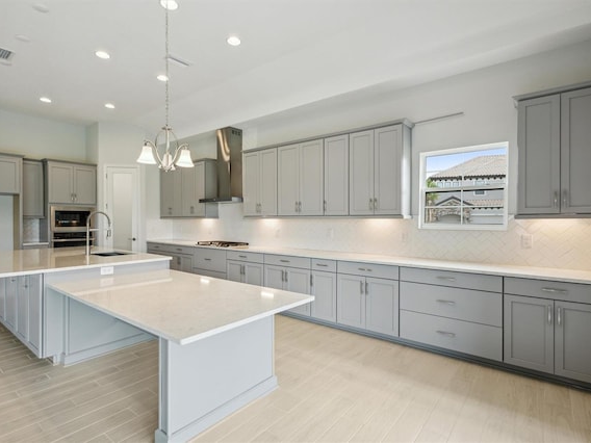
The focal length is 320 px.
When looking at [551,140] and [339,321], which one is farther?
[339,321]

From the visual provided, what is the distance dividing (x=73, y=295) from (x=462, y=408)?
284 centimetres

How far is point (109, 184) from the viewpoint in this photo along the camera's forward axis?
6.24 metres

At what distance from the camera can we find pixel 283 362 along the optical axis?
9.89ft

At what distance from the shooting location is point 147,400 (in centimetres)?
233

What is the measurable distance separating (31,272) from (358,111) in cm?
394

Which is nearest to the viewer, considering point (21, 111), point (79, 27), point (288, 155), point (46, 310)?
point (46, 310)

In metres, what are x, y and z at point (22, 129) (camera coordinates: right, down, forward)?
(-4.98, -1.68, 5.69)

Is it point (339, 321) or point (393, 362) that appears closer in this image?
point (393, 362)

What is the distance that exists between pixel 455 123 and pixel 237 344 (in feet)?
10.5

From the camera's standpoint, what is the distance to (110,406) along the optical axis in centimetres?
226

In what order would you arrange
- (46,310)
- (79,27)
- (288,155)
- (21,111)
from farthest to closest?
(21,111)
(288,155)
(79,27)
(46,310)

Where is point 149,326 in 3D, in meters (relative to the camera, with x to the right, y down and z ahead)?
(-0.72, 0.52, 1.57)

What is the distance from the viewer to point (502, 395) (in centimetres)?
252

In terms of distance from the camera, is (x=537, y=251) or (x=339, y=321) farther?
(x=339, y=321)

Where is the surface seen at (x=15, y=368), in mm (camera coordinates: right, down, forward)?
(-2502, 1312, 2778)

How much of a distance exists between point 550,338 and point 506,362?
40 centimetres

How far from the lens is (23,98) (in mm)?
4961

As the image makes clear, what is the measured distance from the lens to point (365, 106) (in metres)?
4.23

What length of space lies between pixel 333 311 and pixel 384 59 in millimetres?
2879

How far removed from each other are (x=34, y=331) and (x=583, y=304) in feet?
14.9

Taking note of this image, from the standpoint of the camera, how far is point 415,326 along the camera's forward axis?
3.35m

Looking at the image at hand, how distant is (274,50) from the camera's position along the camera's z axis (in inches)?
146
